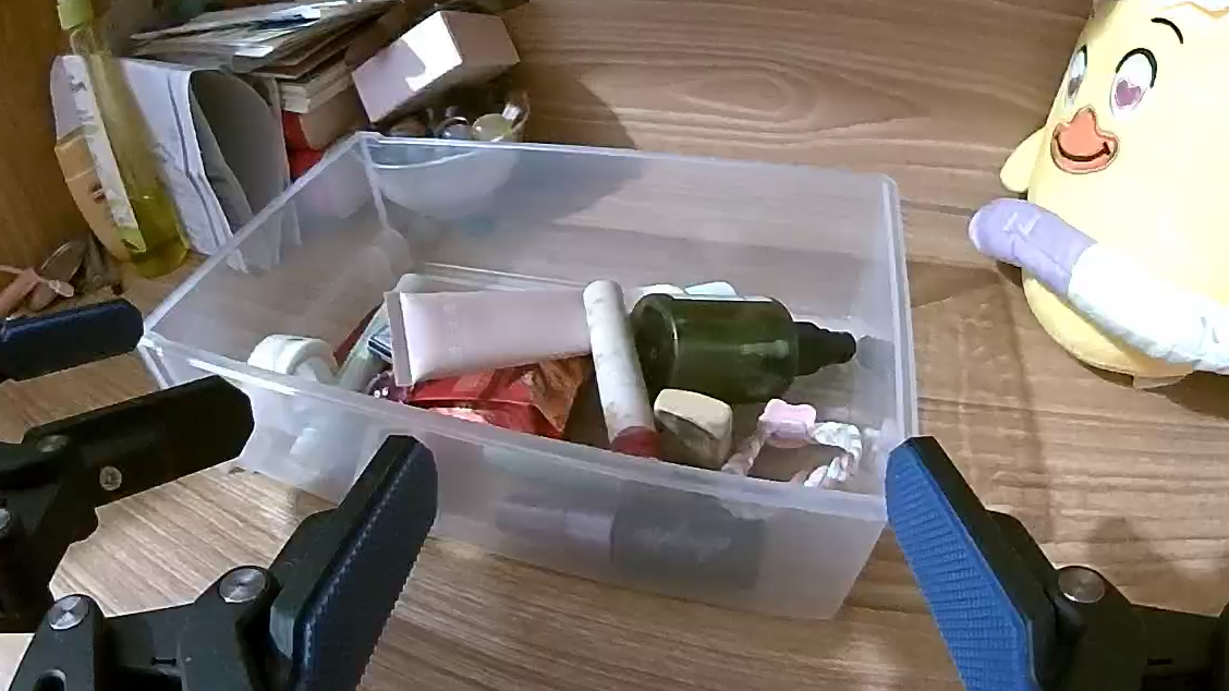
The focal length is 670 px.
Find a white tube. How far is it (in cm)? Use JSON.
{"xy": [441, 334], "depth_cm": 22.7}
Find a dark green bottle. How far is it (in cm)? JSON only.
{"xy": [732, 349], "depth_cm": 23.0}
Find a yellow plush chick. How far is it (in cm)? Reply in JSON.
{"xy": [1168, 186], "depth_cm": 19.1}
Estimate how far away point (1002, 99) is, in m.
0.332
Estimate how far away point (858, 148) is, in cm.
37.6
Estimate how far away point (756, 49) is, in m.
0.361
